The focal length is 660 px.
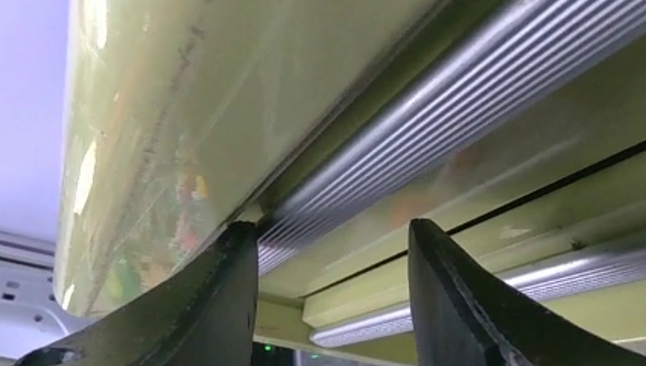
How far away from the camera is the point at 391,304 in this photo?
0.724ft

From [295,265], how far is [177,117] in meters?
0.15

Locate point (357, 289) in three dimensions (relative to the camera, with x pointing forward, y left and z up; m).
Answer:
(0.239, -0.013, -0.038)

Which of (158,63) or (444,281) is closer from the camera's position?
(158,63)

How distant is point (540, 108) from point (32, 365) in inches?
3.36

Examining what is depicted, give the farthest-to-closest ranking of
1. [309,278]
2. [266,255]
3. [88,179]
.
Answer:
[309,278] > [266,255] > [88,179]

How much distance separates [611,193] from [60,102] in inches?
27.23

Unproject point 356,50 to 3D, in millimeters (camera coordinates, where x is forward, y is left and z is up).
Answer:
(67, -4, 14)

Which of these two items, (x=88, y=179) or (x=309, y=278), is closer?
(x=88, y=179)

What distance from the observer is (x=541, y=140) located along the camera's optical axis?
12.2cm

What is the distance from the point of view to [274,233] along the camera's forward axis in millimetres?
140

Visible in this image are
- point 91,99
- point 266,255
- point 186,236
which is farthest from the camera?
point 266,255

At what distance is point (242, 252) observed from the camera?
122 mm

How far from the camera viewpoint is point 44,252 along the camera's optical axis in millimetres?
804

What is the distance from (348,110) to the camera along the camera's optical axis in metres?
0.10

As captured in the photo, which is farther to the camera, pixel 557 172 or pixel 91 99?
pixel 557 172

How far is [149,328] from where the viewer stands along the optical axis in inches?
3.36

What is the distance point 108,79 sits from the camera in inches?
3.22

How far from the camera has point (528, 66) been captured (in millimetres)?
73

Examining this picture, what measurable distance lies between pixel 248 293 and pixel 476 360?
0.06 m

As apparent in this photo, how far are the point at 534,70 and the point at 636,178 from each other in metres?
0.06

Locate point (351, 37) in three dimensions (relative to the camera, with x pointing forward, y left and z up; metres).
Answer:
(0.065, -0.003, 0.015)

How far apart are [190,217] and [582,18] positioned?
0.269 feet
